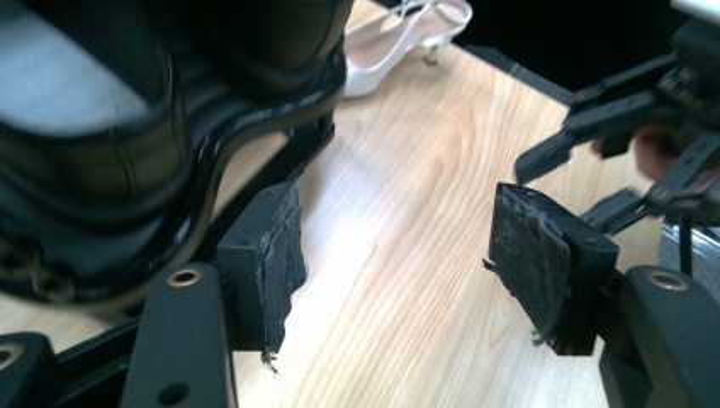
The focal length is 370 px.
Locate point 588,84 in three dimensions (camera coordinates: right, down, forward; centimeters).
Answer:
(79.3, -41.7, 127.1)

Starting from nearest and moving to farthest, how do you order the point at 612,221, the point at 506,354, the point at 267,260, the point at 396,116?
the point at 267,260, the point at 612,221, the point at 506,354, the point at 396,116

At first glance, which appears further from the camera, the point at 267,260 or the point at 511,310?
the point at 511,310

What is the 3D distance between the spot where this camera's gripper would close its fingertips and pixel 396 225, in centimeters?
24.7

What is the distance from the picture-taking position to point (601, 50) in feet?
3.790

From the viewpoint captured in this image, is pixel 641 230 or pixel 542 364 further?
pixel 641 230

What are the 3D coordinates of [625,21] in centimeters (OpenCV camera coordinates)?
(77.0, -53.0, 106.0)

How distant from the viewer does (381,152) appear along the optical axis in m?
0.402

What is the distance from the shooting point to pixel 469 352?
1.011 feet

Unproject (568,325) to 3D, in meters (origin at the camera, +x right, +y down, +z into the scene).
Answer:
(0.044, 0.026, 0.077)

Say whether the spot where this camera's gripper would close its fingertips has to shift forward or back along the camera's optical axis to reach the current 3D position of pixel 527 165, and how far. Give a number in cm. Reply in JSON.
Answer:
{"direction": "forward", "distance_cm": 11.4}

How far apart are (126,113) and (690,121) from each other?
29.1 centimetres

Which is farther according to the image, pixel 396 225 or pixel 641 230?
pixel 641 230

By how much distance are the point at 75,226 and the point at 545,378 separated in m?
0.349

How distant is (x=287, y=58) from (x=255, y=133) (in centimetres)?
5.6

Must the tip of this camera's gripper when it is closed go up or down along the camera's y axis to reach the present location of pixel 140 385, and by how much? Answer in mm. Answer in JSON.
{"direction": "down", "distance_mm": 17}

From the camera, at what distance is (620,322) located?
6.8cm

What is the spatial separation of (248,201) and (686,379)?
0.319 metres

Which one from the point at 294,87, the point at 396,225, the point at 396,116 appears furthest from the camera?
the point at 396,116

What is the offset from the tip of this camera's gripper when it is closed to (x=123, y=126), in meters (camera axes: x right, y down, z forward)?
(-0.112, -0.041, 0.044)

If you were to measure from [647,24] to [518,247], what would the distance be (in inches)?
52.30

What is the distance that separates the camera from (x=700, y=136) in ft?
0.648

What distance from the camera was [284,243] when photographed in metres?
0.091

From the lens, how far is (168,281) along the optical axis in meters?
0.069

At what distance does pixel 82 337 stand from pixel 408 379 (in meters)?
0.245

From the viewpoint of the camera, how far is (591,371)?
0.317 metres

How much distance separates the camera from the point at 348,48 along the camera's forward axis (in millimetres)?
437
